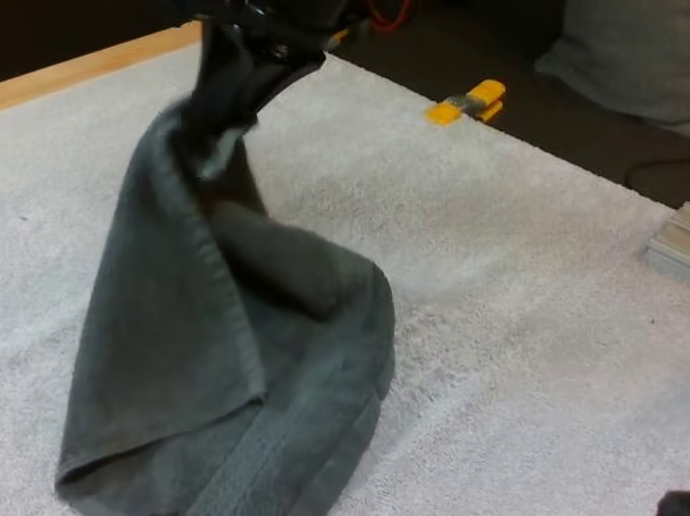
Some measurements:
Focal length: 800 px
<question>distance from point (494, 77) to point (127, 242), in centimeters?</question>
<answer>85.4</answer>
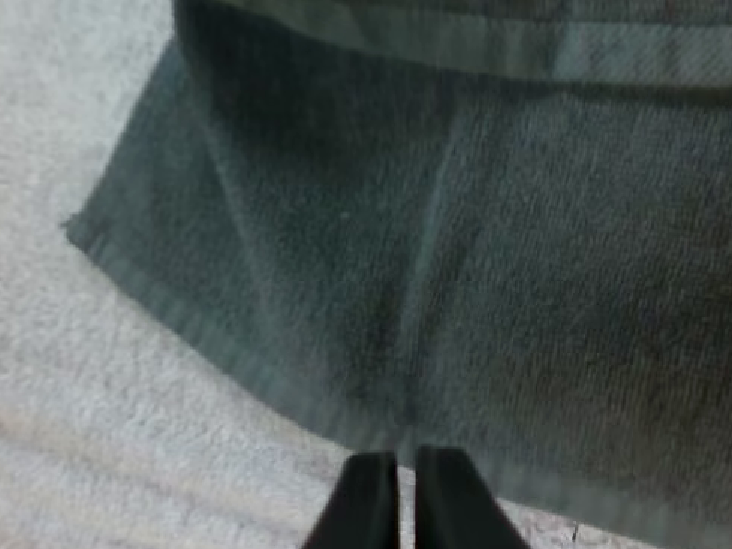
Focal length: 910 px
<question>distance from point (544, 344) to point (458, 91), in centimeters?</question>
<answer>8.3</answer>
